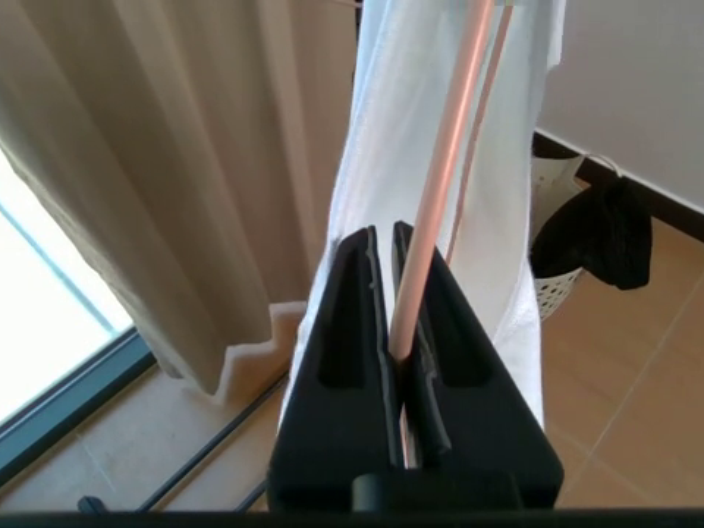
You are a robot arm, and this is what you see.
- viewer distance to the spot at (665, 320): 1.27 metres
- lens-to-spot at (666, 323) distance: 1.26 metres
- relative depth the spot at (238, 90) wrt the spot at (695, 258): -0.61 metres
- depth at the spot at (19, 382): 1.16 metres
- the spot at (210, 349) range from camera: 1.15 metres
